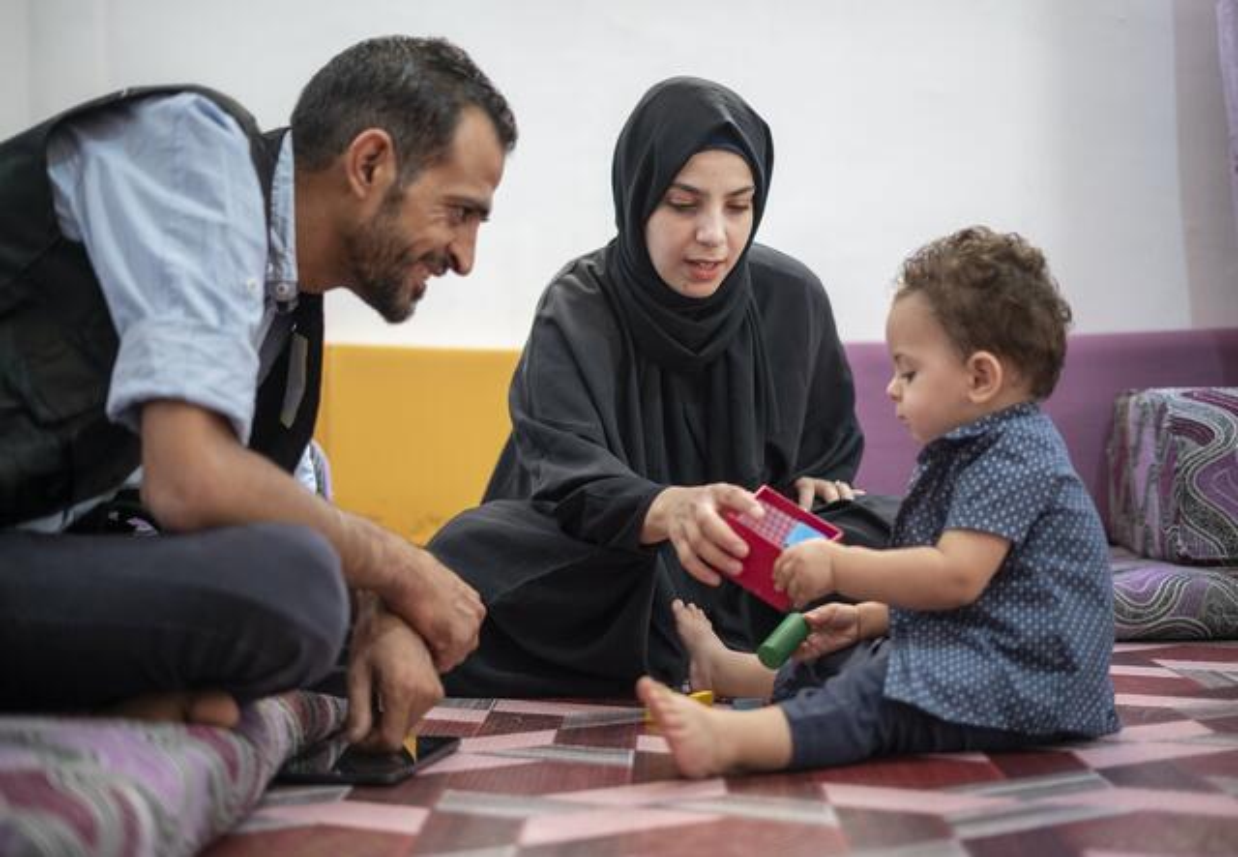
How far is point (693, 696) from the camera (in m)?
1.868
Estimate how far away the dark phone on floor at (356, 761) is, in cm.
142.3
